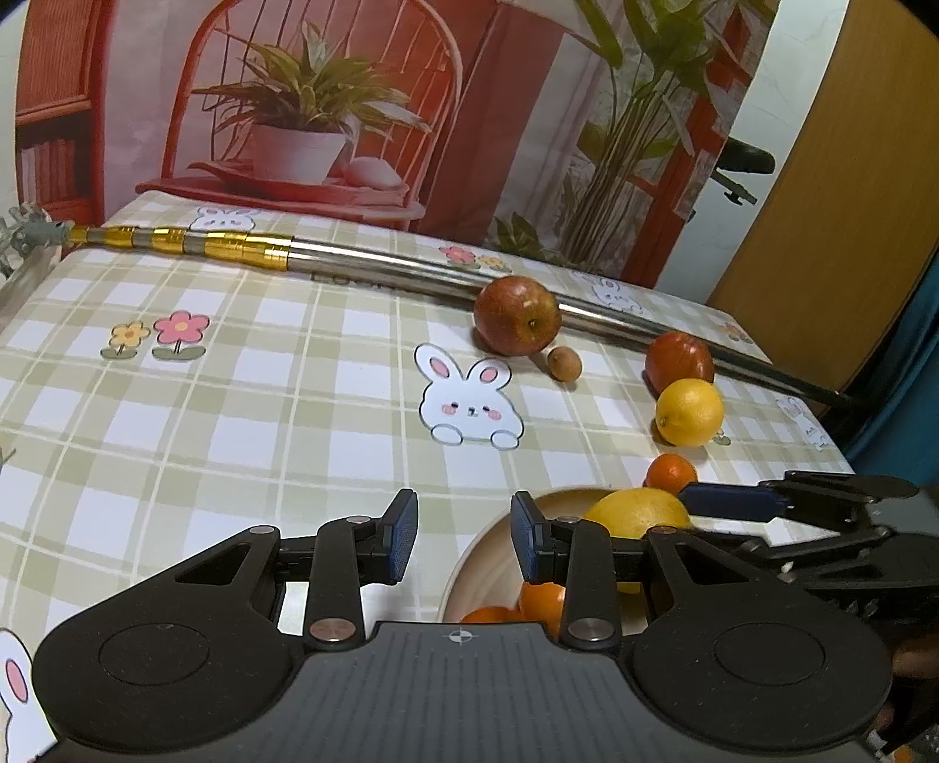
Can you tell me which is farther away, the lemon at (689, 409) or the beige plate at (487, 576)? lemon
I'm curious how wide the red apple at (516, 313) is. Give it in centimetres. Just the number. 6.9
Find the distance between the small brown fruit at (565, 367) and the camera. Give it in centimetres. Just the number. 35.1
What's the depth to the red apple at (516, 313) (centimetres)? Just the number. 33.1
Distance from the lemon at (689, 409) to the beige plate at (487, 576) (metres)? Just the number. 0.217
